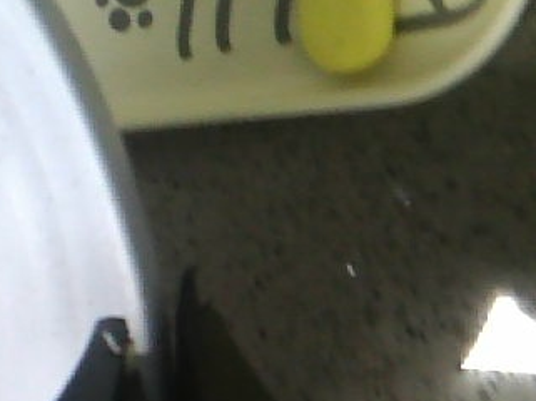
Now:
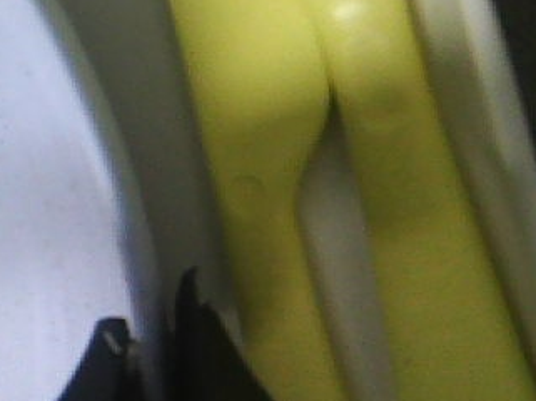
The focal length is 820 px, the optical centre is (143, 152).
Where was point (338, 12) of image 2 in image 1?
out of view
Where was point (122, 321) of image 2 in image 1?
on the gripper
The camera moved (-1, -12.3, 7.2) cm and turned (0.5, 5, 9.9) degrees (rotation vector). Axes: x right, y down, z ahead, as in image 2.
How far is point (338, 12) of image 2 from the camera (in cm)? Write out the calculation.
Same point in image 1: out of view, so can't triangulate
Depth ~ 10.9 cm
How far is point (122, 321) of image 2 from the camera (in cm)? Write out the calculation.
Same point in image 1: it moves with the camera, so can't triangulate
Depth ~ 11.0 cm
